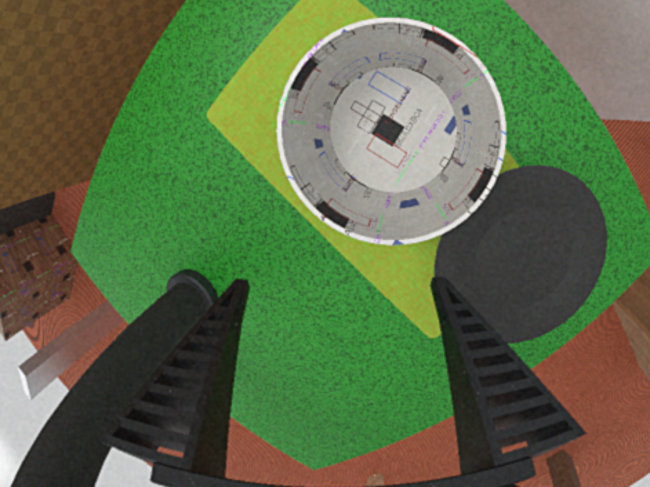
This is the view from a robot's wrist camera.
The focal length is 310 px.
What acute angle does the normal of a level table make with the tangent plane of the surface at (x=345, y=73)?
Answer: 9 degrees
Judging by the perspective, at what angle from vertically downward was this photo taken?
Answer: 25 degrees
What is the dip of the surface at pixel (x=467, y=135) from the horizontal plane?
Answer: 81 degrees
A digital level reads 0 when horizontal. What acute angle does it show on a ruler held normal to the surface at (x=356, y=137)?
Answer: 90 degrees
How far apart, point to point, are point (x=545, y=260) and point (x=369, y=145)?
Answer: 25.6 centimetres
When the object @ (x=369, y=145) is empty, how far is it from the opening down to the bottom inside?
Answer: 11.6 centimetres
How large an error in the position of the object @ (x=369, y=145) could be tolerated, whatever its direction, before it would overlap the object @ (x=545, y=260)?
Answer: 3.2 centimetres
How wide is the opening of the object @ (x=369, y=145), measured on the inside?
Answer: 15.9 centimetres
